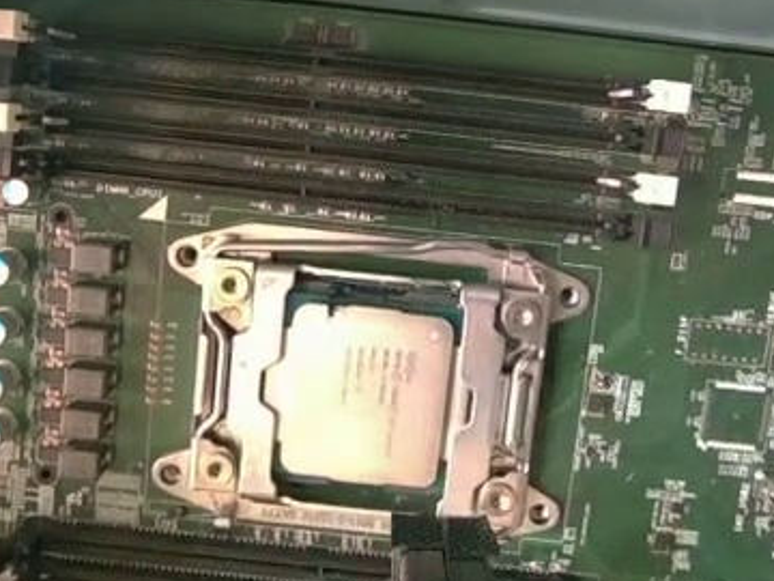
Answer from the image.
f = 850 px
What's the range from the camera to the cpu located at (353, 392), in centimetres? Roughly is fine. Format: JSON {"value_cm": 21}
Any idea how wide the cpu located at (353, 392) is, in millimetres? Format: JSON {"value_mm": 45}
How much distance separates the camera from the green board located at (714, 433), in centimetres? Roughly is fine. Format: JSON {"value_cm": 22}
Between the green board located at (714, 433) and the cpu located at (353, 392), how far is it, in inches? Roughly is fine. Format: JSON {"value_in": 4}
